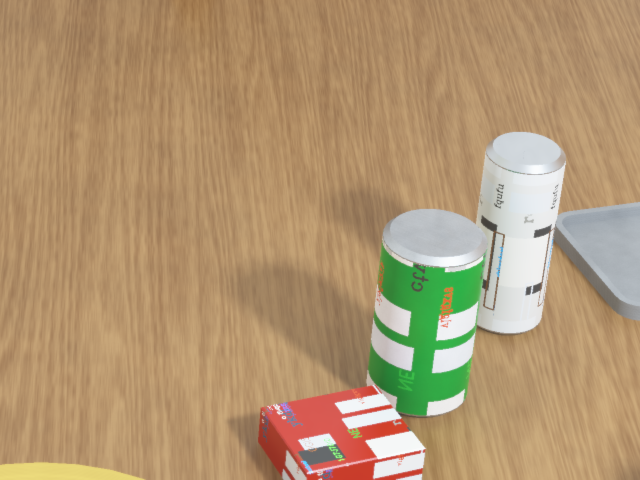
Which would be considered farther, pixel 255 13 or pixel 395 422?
pixel 255 13

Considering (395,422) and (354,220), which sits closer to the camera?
(395,422)

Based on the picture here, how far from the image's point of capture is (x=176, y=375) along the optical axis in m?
1.47

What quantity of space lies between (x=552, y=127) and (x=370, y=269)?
276mm

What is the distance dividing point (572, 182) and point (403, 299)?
0.36 metres

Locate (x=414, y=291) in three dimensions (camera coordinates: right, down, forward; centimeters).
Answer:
(5.8, 3.2, 139.5)

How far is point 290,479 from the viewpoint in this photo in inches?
53.93

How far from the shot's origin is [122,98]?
5.851 feet

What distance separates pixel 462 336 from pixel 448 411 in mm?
57

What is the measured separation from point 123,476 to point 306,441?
11.6 centimetres

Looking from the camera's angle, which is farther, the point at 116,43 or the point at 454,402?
the point at 116,43

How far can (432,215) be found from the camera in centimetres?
142.7

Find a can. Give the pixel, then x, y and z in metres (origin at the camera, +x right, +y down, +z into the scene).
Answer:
(426, 311), at (0.066, 0.044, 1.401)

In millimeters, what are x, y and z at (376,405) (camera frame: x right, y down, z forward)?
(35, 103, 1408)

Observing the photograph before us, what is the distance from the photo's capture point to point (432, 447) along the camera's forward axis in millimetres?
1422

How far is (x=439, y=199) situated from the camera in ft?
5.54

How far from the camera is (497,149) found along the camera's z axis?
148.2cm

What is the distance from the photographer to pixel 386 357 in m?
1.43
